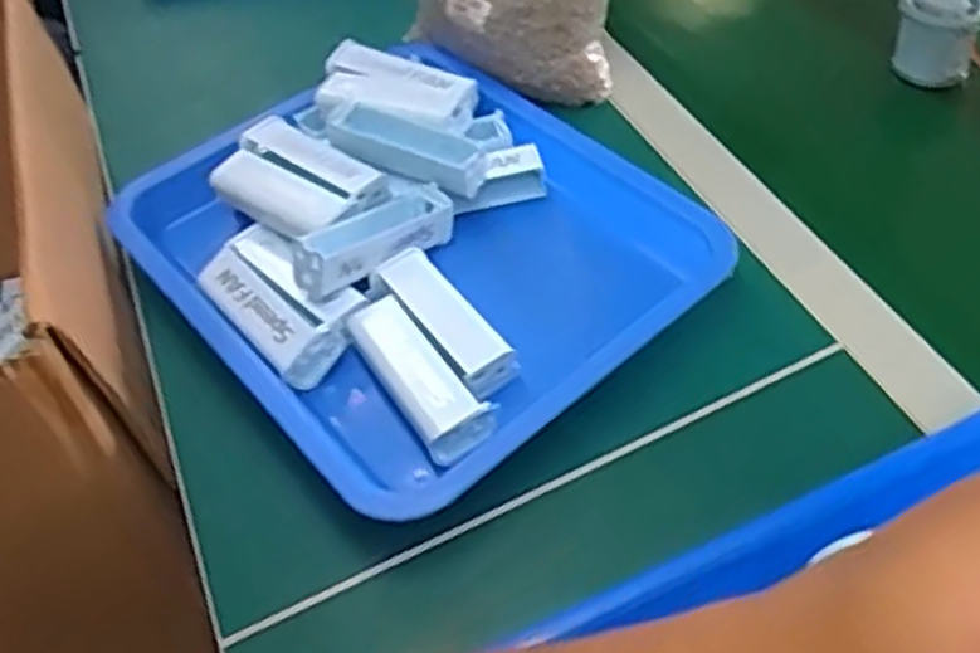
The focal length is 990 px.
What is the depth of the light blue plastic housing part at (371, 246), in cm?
58.9
